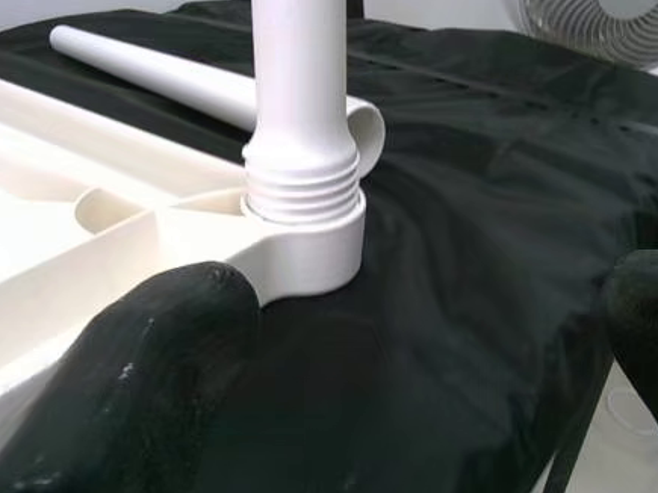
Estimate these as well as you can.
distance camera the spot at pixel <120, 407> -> The depth of the spot at pixel <120, 407> is 66 mm.
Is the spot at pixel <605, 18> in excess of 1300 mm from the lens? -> Nope.
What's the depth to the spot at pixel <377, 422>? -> The estimated depth of the spot at pixel <377, 422> from the camera is 201 mm.
